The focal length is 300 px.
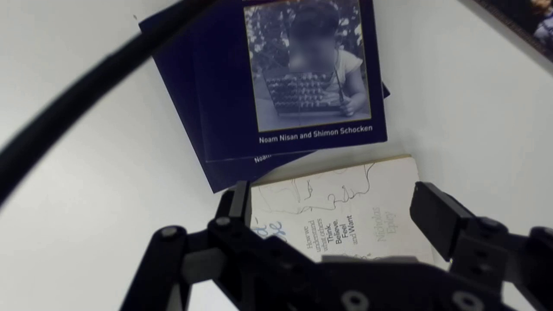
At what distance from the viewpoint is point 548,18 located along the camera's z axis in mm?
324

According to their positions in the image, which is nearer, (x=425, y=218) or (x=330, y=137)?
(x=425, y=218)

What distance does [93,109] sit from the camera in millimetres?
410

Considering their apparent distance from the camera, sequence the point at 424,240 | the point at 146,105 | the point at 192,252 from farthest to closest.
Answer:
the point at 146,105
the point at 424,240
the point at 192,252

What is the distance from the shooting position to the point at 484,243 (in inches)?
3.81

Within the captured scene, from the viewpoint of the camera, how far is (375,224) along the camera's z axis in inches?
13.87

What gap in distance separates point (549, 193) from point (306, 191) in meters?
0.28

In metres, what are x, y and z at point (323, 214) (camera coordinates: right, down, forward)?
(0.062, 0.072, 0.360)

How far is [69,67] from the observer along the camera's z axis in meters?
0.41

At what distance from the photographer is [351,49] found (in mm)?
312

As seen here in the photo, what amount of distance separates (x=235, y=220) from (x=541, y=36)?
407mm

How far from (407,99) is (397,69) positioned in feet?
0.13

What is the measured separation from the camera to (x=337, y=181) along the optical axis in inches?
13.90

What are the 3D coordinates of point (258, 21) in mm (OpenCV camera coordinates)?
(-15, -146, 323)

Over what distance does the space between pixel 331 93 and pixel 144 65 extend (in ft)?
0.84

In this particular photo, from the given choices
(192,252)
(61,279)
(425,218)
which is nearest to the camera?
(192,252)

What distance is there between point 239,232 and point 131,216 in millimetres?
360

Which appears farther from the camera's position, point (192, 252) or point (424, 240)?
point (424, 240)

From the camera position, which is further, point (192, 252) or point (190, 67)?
point (190, 67)

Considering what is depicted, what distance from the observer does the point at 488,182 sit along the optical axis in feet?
1.16

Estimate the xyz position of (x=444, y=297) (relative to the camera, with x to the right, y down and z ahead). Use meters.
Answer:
(0.042, 0.035, 0.072)

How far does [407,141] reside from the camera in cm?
36.2

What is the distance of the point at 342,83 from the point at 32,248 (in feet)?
1.62
